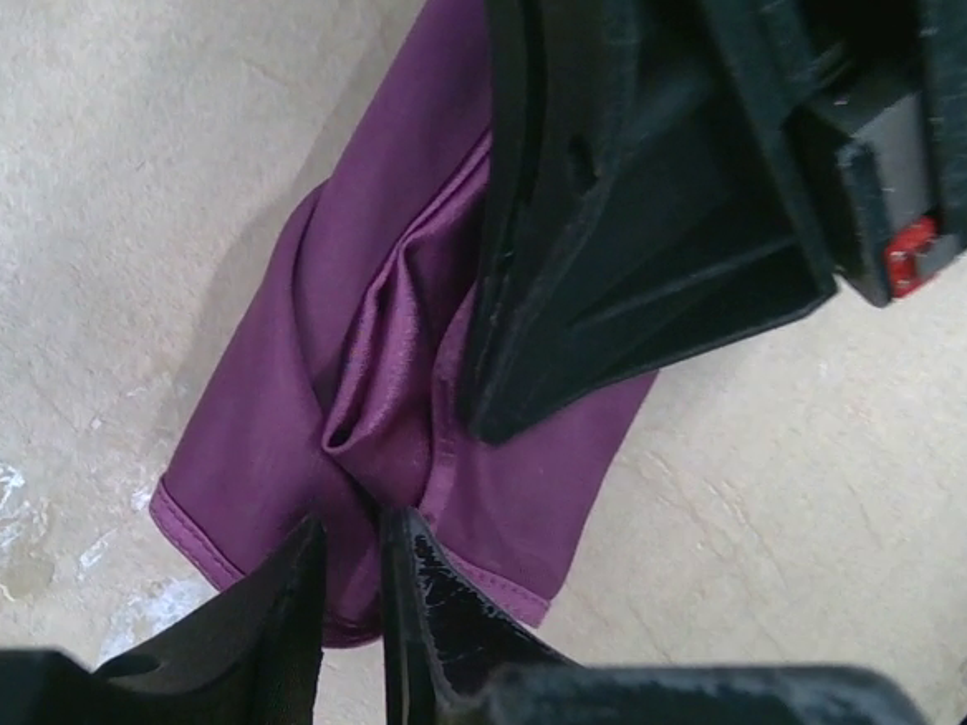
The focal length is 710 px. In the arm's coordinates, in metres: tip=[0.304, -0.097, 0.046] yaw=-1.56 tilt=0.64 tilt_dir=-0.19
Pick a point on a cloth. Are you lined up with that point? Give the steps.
Cloth: pixel (325, 434)
Going straight down, the gripper lands at: (352, 484)
Error right in the image ≈ -0.006 m
Error up in the image ≈ 0.013 m
Image right, in the arm's axes = (cos(yaw), sin(yaw)) = (cos(-1.56), sin(-1.56)) = (0.011, -1.000)
Image up, in the arm's axes = (-sin(yaw), cos(yaw)) = (1.000, 0.011)
Move = error right × image right + error up × image up = -0.006 × (0.011, -1.000) + 0.013 × (1.000, 0.011) = (0.013, 0.006) m
New position = tip + move = (0.304, -0.097) + (0.013, 0.006) = (0.317, -0.091) m
Length of the move = √(0.013² + 0.006²) = 0.014 m
Lined up (within 0.02 m)? 0.014 < 0.02, so yes
